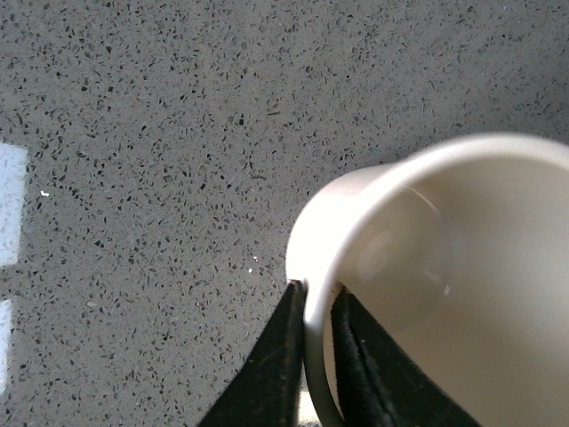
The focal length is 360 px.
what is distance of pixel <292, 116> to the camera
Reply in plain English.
Pixel <292, 116> is at a depth of 0.17 m.
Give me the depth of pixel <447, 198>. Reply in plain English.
The image puts pixel <447, 198> at a depth of 0.15 m.
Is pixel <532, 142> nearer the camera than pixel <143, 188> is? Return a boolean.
true
